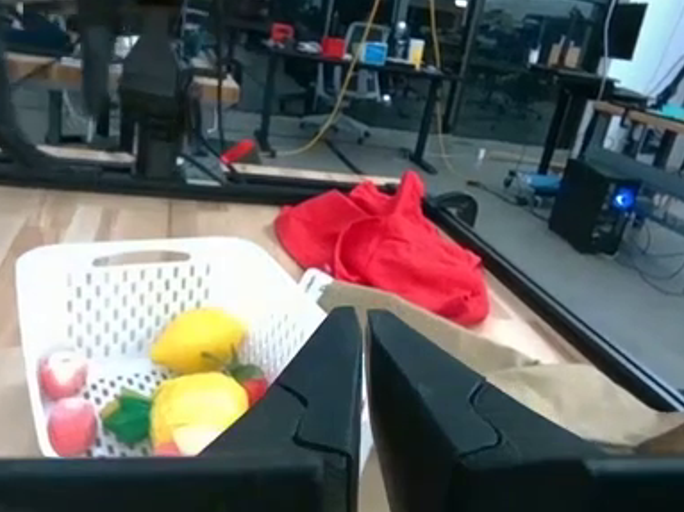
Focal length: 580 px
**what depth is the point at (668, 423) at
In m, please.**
0.378 m

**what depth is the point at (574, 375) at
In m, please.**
0.429 m

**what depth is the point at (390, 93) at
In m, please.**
4.679 m

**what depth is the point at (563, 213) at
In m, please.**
3.723 m

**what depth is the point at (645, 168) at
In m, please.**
3.552 m

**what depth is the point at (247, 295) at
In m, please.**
0.392 m

